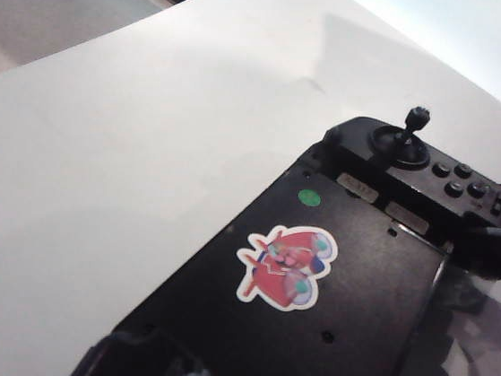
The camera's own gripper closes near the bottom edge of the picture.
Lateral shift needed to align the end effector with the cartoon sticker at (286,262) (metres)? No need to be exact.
0.03m right, roughly.
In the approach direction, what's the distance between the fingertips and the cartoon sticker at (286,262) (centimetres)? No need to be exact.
6cm along the approach axis.
